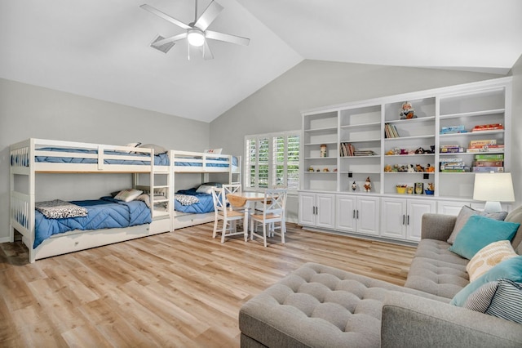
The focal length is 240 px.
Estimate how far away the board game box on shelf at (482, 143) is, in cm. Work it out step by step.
Edge pixels: (469, 144), (496, 142)
Physical size ~ 39.8 cm
Size in pixels = sqrt((496 - 469)**2 + (144 - 142)**2) = 27 px
Depth = focal length * physical size / size in pixels = 240 * 39.8 / 27 = 353.8 cm
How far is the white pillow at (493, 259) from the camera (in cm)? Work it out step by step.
Edge pixels: (465, 271), (511, 244)
Physical size ~ 35.0 cm
Size in pixels = sqrt((511 - 465)**2 + (271 - 244)**2) = 53 px
Depth = focal length * physical size / size in pixels = 240 * 35.0 / 53 = 158.5 cm
